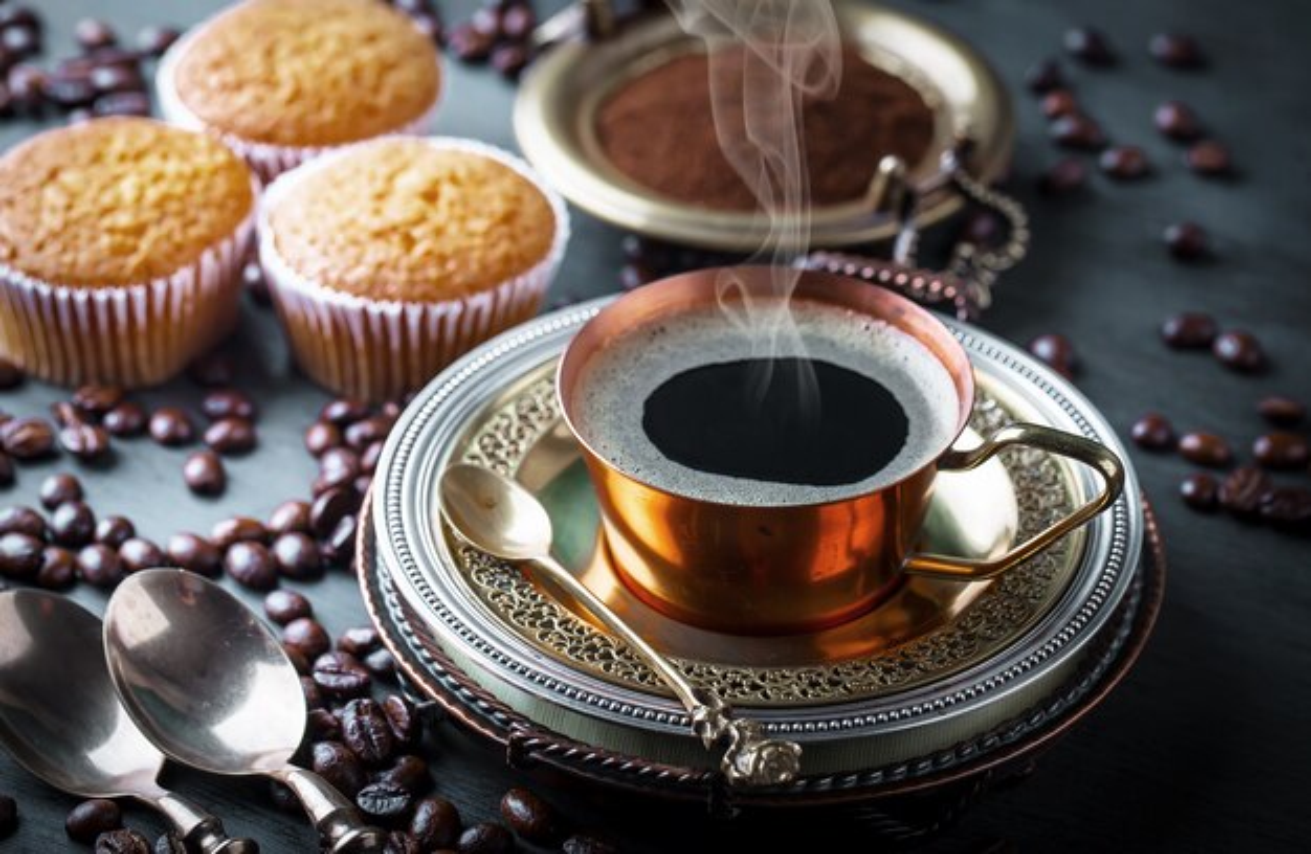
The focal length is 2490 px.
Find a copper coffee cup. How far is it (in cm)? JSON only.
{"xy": [796, 538], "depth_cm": 46.1}
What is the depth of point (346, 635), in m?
0.524
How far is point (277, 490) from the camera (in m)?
0.577
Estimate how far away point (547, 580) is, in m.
0.486
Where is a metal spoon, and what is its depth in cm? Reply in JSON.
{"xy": [528, 543], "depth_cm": 48.8}
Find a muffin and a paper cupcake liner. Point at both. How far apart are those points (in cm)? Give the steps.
Muffin: at (405, 258), depth ≈ 58.9 cm
Paper cupcake liner: at (396, 327), depth ≈ 59.1 cm
Difference across the image ≈ 1.6 cm
Depth difference = 59.1 - 58.9 = 0.2 cm
Total distance = sqrt(difference across the image^2 + depth difference^2) = sqrt(1.6^2 + 0.2^2) = 1.6 cm
